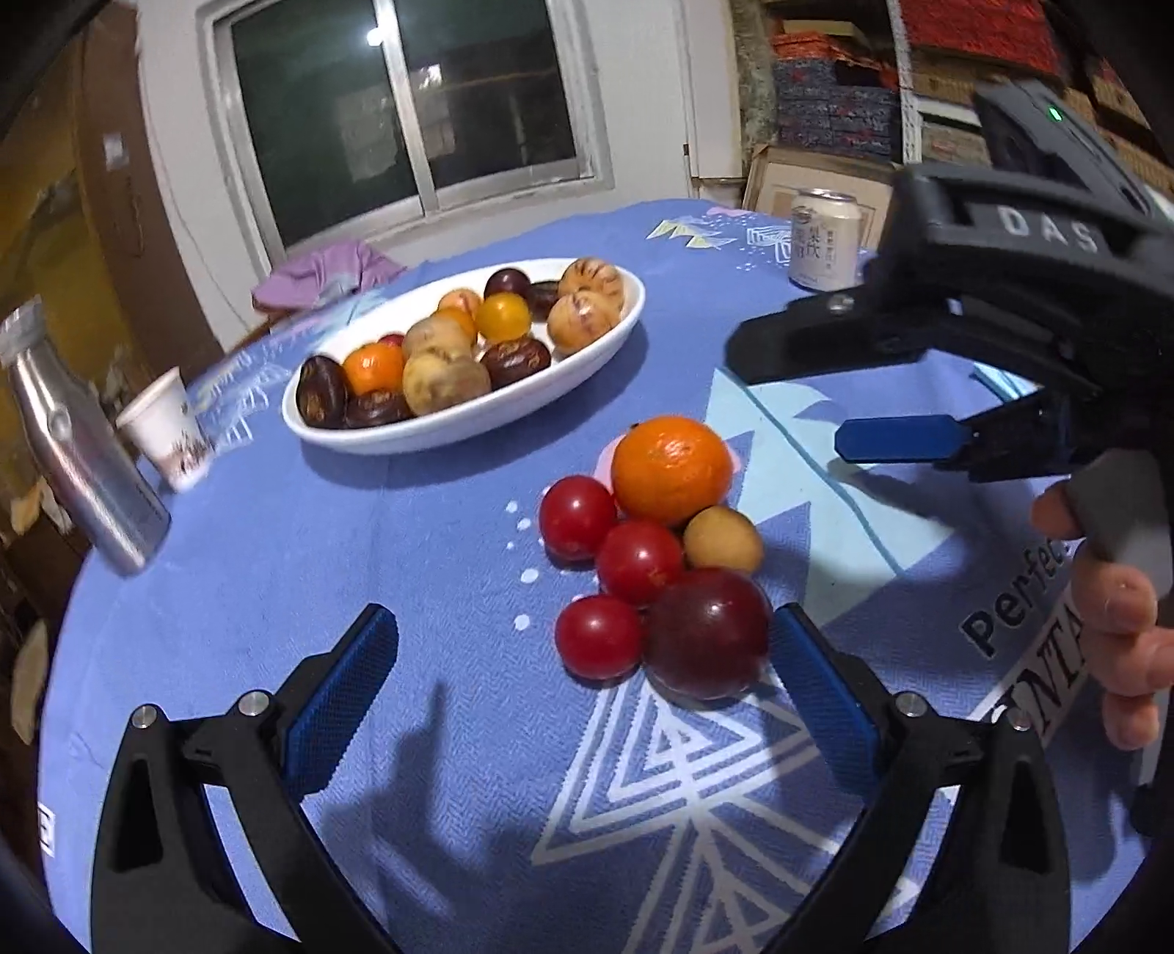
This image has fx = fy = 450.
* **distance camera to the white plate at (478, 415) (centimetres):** 19.6
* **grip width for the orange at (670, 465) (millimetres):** 43
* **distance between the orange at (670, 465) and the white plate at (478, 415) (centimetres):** 9.2
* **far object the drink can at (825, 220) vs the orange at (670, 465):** drink can
